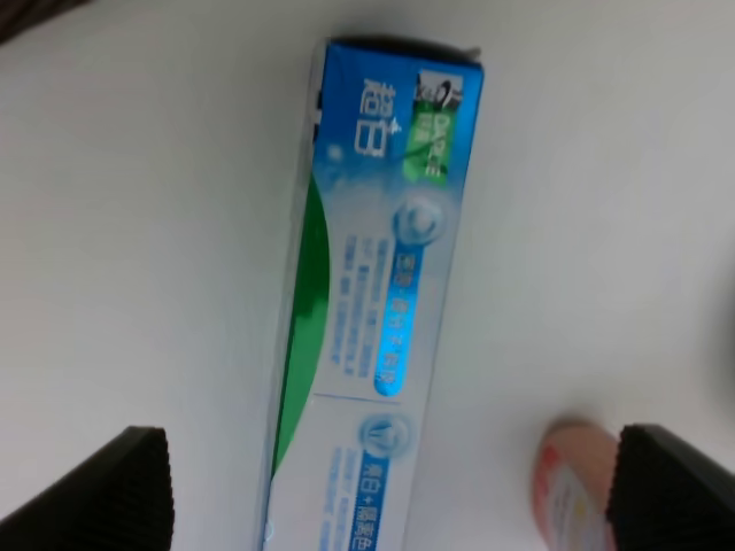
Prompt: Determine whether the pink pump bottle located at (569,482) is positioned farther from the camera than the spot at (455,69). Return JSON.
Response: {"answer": true}

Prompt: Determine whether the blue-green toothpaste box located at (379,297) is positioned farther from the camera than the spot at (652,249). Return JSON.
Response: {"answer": false}

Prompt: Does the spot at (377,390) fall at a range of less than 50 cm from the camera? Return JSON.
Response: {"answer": true}

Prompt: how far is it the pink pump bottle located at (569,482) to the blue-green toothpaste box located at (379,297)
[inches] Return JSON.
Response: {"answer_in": 4.0}

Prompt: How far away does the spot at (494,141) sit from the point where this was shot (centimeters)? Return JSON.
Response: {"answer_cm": 24.6}

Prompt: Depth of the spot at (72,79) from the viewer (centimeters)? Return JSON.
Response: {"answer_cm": 22.3}

